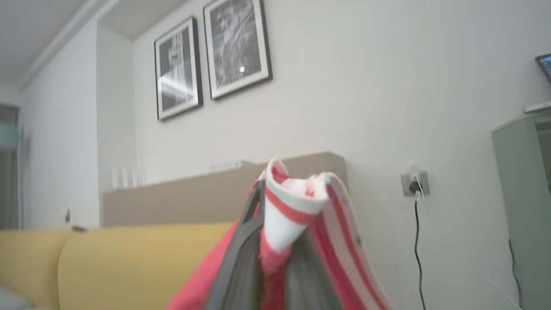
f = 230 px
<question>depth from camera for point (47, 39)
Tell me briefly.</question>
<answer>The depth of point (47, 39) is 190.4cm.</answer>
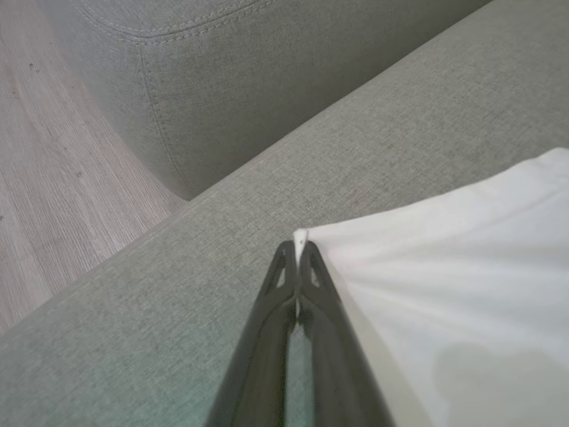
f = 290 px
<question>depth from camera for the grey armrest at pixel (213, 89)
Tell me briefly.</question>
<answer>The depth of the grey armrest at pixel (213, 89) is 25.6cm.</answer>
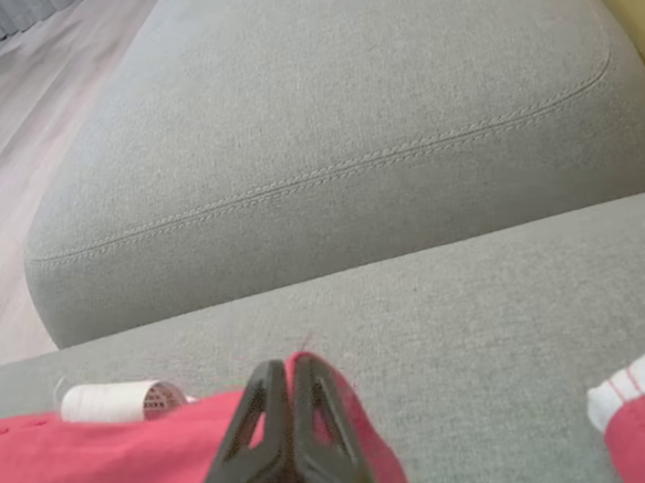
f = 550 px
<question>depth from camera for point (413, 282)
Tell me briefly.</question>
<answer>The depth of point (413, 282) is 25.9cm.</answer>
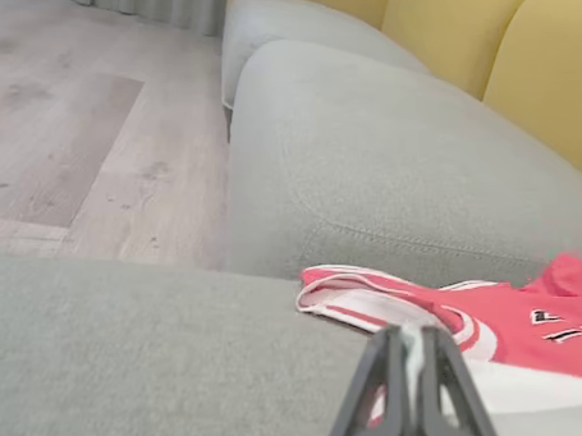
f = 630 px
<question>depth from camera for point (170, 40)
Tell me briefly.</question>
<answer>The depth of point (170, 40) is 310.3cm.</answer>
